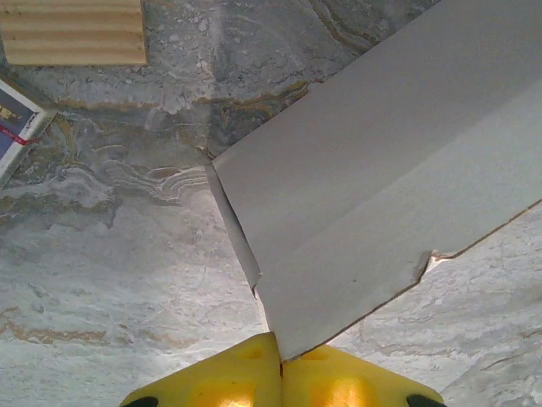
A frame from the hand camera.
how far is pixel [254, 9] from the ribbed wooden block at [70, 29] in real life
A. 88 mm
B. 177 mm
A.
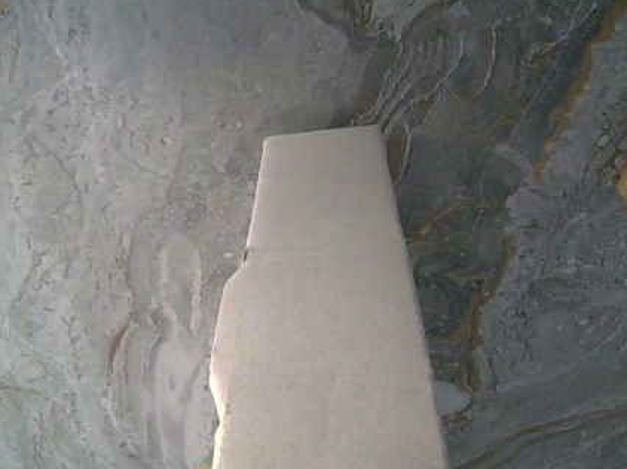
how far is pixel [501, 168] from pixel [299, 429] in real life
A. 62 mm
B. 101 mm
B.
